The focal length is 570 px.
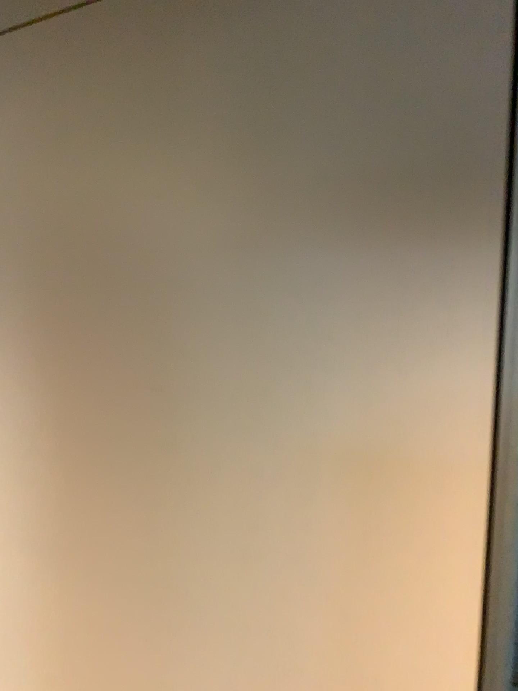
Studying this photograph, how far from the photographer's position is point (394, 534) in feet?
2.40

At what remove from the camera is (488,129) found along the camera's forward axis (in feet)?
2.13

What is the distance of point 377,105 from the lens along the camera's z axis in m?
0.72

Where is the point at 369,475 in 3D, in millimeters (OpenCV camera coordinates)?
(145, 178, 744)

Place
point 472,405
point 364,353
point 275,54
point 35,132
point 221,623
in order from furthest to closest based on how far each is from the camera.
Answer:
point 35,132, point 221,623, point 275,54, point 364,353, point 472,405

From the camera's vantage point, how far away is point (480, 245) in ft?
2.16

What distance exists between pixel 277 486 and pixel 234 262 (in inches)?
12.9

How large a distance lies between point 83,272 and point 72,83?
1.07ft

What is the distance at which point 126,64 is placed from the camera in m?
0.93

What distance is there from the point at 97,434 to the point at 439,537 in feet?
1.95

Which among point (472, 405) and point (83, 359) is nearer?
point (472, 405)

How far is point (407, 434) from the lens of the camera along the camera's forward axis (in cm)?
72

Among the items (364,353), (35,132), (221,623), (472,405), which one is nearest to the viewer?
(472,405)

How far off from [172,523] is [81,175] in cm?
61

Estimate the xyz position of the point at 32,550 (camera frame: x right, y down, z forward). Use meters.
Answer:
(-0.44, 0.41, 1.11)

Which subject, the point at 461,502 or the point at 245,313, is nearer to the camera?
the point at 461,502

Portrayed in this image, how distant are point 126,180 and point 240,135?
0.23 m

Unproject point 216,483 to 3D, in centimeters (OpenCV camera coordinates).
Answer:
(-6, 22, 88)

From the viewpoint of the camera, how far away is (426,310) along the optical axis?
2.29ft

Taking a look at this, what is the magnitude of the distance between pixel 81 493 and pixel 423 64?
871mm

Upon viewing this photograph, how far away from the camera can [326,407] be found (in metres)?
0.77

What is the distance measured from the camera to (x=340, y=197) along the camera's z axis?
0.75 metres

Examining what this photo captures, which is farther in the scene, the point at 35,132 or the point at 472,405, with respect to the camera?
the point at 35,132
